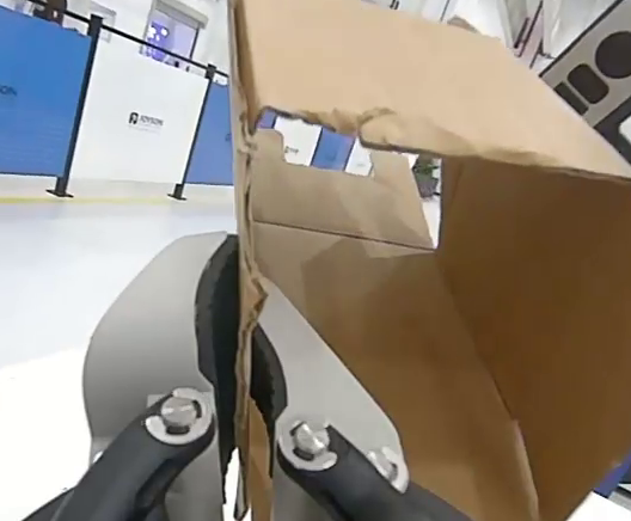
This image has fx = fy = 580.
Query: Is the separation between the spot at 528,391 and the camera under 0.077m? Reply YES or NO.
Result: NO.
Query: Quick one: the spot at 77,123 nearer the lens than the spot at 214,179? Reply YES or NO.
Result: YES.
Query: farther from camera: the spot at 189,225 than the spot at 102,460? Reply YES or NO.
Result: YES.
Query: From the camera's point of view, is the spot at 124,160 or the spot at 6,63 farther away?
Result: The spot at 124,160 is more distant.
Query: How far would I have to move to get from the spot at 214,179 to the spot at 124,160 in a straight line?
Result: Somewhere around 1.02m.
